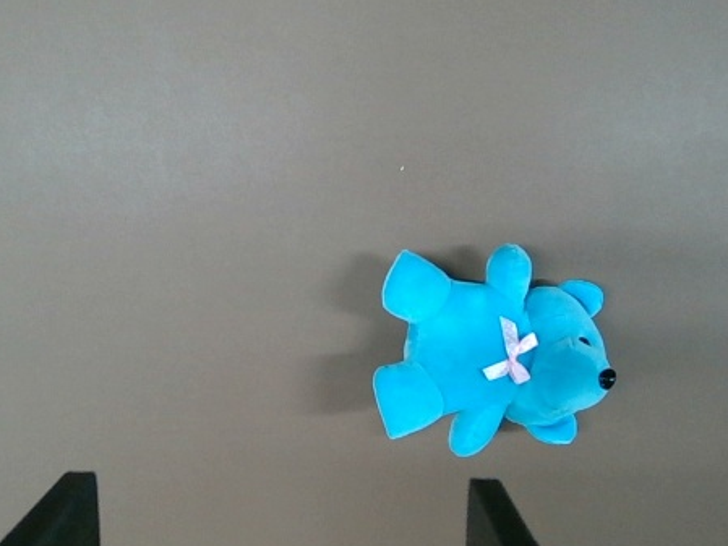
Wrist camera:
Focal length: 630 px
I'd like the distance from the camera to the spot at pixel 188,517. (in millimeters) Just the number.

584

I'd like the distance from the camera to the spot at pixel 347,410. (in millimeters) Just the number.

574

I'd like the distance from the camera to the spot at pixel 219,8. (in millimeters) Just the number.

517

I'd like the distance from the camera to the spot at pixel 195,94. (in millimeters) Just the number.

528

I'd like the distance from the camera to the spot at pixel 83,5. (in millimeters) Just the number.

512

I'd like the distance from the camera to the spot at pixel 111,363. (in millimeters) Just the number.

558

